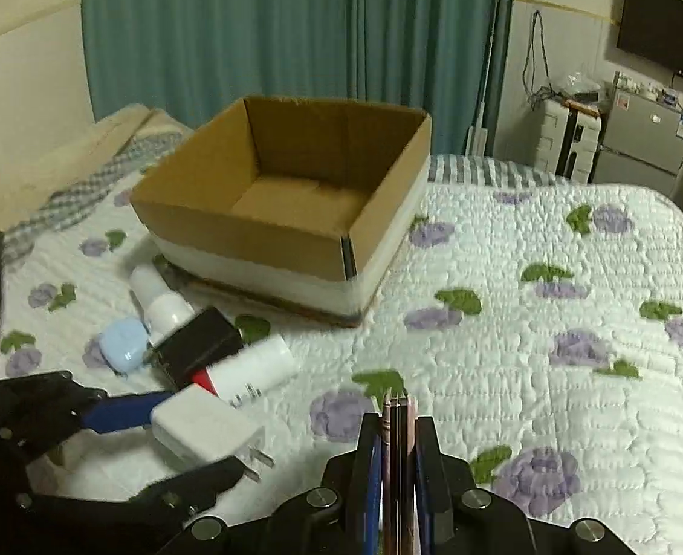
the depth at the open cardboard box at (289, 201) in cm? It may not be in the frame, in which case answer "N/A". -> Depth: 41.7cm.
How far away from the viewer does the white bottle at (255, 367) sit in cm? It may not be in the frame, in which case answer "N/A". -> 25.6cm from the camera.
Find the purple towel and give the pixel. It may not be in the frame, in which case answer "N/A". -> N/A
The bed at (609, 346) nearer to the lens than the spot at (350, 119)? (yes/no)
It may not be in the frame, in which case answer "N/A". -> yes
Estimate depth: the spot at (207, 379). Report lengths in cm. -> Roughly 24.5cm.
